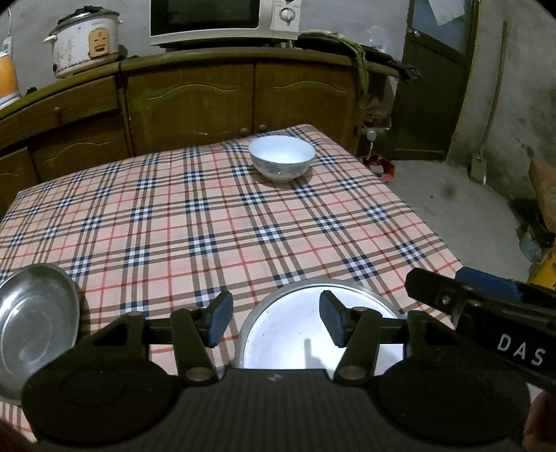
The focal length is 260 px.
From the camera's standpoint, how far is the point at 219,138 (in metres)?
0.75

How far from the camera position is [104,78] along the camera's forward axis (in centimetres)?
49.6

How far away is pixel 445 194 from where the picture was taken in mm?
1493

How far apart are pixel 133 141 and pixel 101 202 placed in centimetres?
34.3

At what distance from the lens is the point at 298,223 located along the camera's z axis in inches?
16.44

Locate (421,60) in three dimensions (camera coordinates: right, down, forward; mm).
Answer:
(960, -1171, 1221)

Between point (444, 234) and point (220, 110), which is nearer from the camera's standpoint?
point (220, 110)

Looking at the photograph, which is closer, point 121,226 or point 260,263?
point 260,263

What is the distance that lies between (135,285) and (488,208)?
212.5cm

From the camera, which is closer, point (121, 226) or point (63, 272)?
point (63, 272)

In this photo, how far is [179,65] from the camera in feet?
1.86

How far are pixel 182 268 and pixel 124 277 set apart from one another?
8.5cm

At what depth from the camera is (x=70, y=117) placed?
1.695 feet

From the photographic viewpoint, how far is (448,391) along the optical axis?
4.5cm

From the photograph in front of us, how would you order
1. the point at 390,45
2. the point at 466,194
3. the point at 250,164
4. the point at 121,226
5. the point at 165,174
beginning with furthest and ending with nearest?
the point at 466,194 → the point at 390,45 → the point at 250,164 → the point at 165,174 → the point at 121,226

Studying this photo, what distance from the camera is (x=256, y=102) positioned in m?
0.71

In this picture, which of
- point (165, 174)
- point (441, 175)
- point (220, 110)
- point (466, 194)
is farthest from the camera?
point (441, 175)

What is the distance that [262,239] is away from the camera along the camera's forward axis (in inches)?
15.08

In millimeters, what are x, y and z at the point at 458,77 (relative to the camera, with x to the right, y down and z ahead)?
(1434, -1260, 1367)

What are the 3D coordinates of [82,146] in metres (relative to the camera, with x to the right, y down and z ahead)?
(-0.613, -0.284, 0.609)

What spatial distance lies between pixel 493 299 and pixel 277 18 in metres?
0.87

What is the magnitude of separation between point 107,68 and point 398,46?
57.98 inches

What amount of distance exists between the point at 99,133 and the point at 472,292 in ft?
2.91
